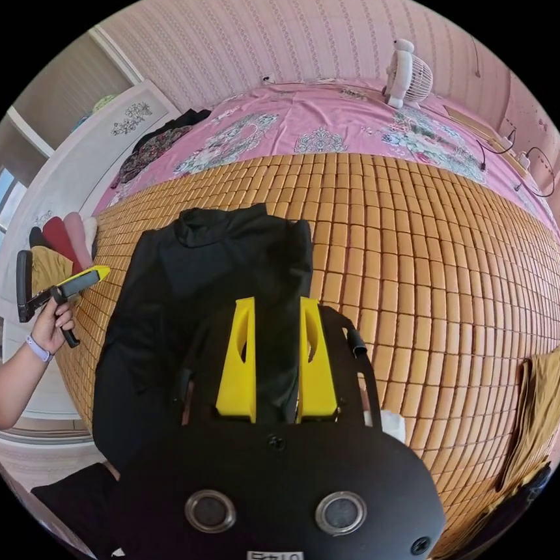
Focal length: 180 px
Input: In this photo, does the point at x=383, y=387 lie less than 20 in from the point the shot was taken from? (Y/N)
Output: Y
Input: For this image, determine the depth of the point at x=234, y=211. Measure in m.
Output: Its depth is about 0.321 m.
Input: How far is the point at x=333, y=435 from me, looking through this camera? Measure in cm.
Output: Approximately 4.0 cm.
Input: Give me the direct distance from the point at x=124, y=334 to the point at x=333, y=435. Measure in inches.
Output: About 17.2 in apart.
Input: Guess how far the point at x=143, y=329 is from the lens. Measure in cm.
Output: Around 29.1 cm.
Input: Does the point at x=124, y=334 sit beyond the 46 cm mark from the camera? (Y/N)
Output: N
